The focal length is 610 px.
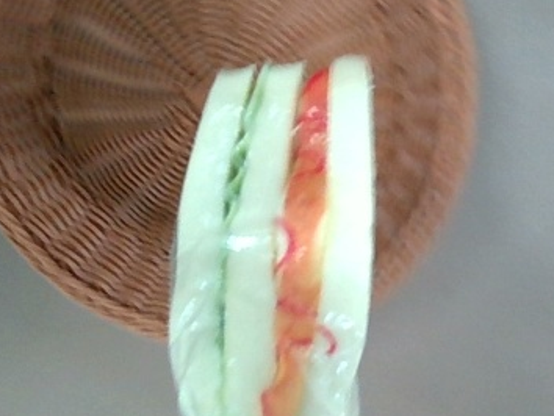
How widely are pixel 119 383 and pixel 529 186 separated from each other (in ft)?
1.08

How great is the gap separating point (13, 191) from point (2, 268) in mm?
95

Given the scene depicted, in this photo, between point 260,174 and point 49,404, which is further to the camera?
point 49,404

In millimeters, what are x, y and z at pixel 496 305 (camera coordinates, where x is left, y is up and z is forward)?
(-151, -67, 401)

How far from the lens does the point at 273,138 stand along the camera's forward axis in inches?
5.99

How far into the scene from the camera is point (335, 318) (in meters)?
0.13

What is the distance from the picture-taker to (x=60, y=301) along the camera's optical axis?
1.497 ft

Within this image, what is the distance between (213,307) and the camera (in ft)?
0.45

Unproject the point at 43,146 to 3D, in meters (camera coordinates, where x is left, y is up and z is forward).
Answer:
(0.147, 0.039, 0.402)

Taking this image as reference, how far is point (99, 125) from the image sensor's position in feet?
1.31

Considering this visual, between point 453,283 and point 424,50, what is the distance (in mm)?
162

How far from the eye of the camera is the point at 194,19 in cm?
37.1

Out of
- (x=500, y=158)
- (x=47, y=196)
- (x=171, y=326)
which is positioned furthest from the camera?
(x=47, y=196)

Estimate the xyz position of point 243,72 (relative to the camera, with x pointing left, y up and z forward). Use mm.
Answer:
(9, 36, 166)

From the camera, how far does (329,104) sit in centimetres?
15.4

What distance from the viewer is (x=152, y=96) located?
388mm

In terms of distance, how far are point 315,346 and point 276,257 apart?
0.02 metres

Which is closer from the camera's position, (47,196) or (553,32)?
(553,32)

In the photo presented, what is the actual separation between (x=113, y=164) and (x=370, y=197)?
29.2 centimetres

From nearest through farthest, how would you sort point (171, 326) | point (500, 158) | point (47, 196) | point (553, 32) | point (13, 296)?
point (171, 326) → point (553, 32) → point (500, 158) → point (47, 196) → point (13, 296)

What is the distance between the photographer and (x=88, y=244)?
40.4 centimetres

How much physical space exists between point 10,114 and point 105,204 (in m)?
0.08

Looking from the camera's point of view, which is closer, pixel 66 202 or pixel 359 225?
pixel 359 225
